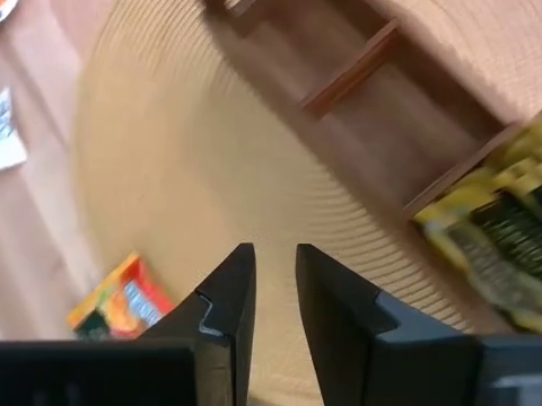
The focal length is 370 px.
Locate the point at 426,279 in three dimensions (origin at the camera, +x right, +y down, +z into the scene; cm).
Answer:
(9.1, 4.5, 22.2)

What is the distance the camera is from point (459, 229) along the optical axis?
164 mm

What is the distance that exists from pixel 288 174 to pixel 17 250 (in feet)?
0.699

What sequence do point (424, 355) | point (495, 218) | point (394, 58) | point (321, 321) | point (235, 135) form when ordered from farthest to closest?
1. point (235, 135)
2. point (394, 58)
3. point (495, 218)
4. point (321, 321)
5. point (424, 355)

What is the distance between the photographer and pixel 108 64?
10.55 inches

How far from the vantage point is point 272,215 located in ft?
0.784

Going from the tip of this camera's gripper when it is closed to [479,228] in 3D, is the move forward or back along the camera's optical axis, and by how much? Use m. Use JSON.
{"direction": "forward", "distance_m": 0.051}

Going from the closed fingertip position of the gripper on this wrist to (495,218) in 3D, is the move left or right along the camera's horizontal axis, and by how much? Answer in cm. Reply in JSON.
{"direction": "right", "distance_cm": 8.9}

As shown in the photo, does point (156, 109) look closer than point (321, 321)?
No

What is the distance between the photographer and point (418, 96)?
0.736 ft

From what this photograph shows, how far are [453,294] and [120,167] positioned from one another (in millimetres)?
231

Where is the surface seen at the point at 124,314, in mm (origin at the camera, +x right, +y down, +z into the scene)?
(-99, 75, 242)

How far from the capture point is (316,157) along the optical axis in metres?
0.238

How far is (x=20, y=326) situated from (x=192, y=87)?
8.55 inches

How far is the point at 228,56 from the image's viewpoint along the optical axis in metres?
0.252

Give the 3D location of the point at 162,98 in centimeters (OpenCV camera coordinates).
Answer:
(-7.8, -7.5, 25.9)

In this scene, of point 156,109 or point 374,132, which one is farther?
point 156,109

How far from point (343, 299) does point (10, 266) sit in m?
0.288

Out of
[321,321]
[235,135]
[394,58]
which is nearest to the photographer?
[321,321]

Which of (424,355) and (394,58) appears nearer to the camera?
(424,355)

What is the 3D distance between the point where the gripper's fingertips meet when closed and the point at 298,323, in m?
0.134

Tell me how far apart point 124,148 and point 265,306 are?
0.149 meters

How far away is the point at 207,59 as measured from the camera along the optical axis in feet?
0.840

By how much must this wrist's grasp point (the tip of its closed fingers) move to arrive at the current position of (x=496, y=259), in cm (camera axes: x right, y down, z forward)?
(9.1, 0.6, 5.1)

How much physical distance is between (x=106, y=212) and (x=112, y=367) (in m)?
0.246

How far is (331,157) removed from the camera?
233 millimetres

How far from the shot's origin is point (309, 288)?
3.67 inches
